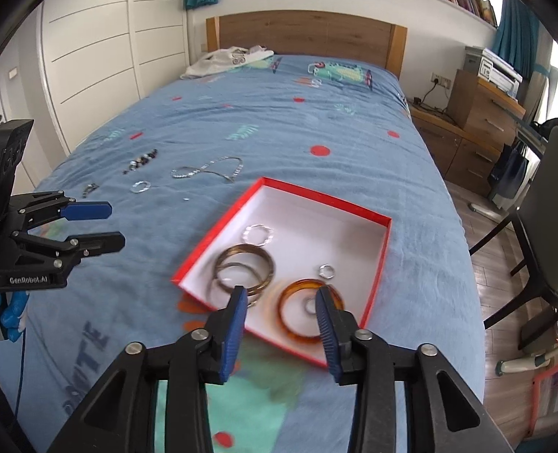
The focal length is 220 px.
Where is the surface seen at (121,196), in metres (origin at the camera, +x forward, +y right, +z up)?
(0.373, -0.321, 0.064)

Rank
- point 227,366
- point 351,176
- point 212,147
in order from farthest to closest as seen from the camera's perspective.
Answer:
point 212,147
point 351,176
point 227,366

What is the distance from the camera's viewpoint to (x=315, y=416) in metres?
0.155

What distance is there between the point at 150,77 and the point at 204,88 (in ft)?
2.946

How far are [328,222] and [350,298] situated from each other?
12.1cm

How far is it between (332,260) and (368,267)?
49mm

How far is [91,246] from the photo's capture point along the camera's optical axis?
0.416ft

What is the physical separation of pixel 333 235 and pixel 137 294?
0.278 meters

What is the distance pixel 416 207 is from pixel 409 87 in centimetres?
155.5

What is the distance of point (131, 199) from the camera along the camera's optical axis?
36.4cm

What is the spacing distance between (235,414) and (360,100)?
3.444ft

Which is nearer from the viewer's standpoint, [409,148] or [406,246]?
[406,246]

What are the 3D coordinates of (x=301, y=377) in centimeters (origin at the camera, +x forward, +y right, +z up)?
(18.4, 2.2, -14.8)

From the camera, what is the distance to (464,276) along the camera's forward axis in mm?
259

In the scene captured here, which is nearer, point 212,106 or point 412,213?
point 412,213

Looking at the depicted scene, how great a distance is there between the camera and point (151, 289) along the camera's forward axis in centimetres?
24.6

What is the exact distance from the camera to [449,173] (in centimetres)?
125.9

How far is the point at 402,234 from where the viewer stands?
30.5 cm

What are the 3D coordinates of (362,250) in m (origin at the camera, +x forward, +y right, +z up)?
(0.286, 0.112, -0.031)

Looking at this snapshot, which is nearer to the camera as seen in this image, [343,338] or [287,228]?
[343,338]

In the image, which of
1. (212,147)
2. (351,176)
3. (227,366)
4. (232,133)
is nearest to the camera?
(227,366)

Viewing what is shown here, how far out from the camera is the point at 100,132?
2.201 feet

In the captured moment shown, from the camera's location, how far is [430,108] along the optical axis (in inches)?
48.35
